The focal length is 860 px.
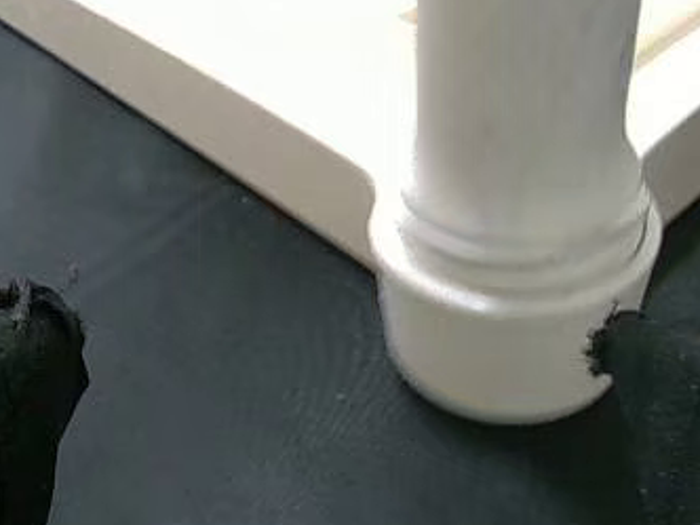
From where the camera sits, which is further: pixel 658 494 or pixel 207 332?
pixel 207 332

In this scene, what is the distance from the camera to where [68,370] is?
0.101 metres

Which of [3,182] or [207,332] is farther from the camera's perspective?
[3,182]

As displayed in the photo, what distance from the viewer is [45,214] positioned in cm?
24.0

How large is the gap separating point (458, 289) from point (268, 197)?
88 mm

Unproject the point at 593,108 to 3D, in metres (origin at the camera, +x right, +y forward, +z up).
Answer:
(0.038, 0.138, 0.024)

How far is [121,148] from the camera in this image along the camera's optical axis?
10.28 inches

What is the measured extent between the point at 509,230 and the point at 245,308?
0.075 m

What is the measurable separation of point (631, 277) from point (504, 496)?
1.75 inches

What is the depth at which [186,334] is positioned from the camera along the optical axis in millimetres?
197

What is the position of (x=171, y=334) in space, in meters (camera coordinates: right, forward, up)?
(-0.041, 0.198, -0.016)

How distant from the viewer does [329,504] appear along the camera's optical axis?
160mm

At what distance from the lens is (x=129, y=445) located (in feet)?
0.573

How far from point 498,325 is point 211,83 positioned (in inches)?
4.49

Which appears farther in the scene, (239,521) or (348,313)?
(348,313)

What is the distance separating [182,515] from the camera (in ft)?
0.527

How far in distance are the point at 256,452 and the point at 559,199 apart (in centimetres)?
7.5

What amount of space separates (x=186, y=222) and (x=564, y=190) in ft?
0.380

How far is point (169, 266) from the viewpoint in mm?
217

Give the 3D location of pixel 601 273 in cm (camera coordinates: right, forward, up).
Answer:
(4.3, 15.3, -0.2)

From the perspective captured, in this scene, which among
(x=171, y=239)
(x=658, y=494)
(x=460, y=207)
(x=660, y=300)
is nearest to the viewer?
(x=658, y=494)

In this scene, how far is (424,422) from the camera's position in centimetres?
17.1

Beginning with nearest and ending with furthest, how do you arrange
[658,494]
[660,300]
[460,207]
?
[658,494]
[460,207]
[660,300]
